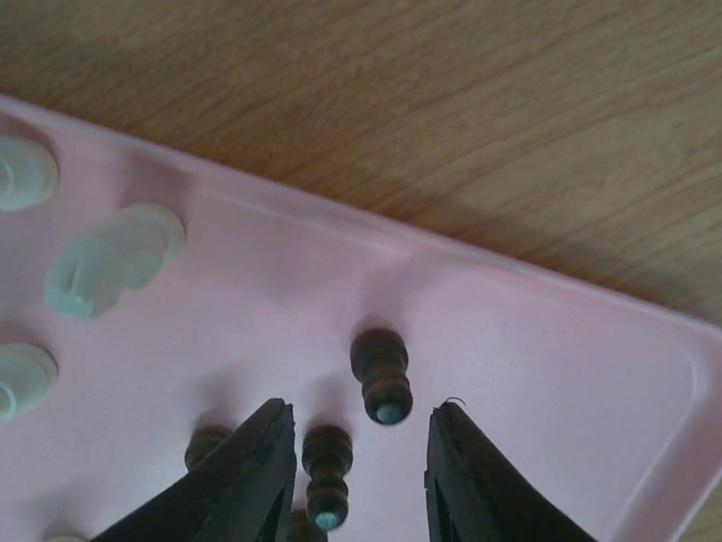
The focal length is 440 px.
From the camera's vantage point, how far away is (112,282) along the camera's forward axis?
0.269ft

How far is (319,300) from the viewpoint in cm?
12.0

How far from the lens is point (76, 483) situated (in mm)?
133

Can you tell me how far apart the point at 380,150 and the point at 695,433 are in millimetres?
135

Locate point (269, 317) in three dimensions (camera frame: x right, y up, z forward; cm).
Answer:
(-2.5, -1.3, 12.1)

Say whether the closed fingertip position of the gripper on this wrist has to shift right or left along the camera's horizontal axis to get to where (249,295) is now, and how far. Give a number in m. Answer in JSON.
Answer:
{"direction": "left", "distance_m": 0.031}

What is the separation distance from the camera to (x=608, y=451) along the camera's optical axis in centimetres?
14.4

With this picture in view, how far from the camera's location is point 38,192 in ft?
0.332

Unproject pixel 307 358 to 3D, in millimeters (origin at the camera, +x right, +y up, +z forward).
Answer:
(-15, -25, 125)

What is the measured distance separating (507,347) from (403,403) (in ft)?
0.141

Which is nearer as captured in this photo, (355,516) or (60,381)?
(60,381)

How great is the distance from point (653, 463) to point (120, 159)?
18.5 centimetres

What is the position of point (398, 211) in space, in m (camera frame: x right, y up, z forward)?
(0.010, 0.015, 0.116)

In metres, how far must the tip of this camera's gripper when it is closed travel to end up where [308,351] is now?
0.035

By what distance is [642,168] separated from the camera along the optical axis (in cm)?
11.7

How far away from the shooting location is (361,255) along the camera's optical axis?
0.382ft

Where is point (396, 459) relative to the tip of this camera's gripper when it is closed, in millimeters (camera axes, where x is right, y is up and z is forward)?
(10, -26, 44)

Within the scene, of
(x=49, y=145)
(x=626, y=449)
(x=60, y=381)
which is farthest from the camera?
(x=626, y=449)

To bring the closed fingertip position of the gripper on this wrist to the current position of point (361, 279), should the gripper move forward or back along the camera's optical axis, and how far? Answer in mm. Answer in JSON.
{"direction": "forward", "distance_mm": 23}

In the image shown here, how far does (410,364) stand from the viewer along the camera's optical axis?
128 mm

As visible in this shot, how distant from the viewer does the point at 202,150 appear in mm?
108

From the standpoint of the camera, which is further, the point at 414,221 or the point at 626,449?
the point at 626,449

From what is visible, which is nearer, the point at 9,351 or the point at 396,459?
the point at 9,351

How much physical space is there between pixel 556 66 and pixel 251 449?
109mm

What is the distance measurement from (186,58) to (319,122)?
33 millimetres

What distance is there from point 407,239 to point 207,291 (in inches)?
2.15

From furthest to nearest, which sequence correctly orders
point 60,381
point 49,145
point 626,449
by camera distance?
point 626,449 > point 60,381 > point 49,145
